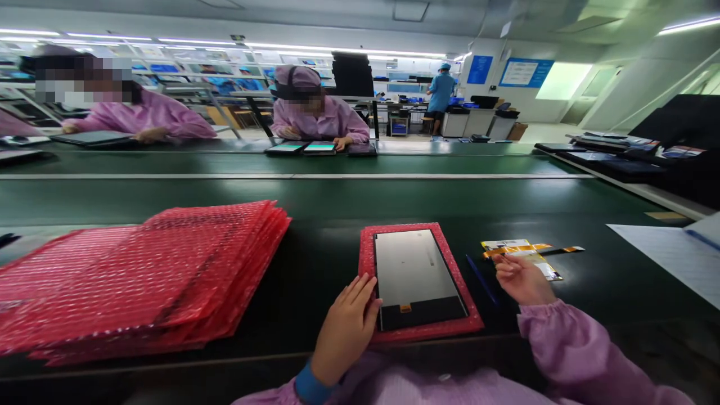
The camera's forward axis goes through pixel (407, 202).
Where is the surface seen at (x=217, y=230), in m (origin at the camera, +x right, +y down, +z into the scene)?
(-0.346, 0.068, 0.326)

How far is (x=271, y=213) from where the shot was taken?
393 mm

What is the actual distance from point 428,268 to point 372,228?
18.9 centimetres

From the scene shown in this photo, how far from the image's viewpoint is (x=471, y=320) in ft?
0.965

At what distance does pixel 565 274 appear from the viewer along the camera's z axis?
1.229m

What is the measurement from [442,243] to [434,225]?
73mm

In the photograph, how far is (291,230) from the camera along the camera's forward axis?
48.24 inches

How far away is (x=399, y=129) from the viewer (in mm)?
3585

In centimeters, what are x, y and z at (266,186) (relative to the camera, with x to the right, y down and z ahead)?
(-88.2, -13.0, 111.9)

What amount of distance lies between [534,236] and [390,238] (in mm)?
1135

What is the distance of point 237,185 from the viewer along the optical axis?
1.088 m

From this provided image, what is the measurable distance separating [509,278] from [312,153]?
1.058 metres

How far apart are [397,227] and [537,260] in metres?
0.350

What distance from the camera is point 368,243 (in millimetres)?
426

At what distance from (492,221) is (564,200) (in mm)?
401

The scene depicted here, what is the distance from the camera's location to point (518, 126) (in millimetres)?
3799

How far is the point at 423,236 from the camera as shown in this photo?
0.448 meters

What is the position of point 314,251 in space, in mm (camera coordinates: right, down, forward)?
(-644, 452, 1253)
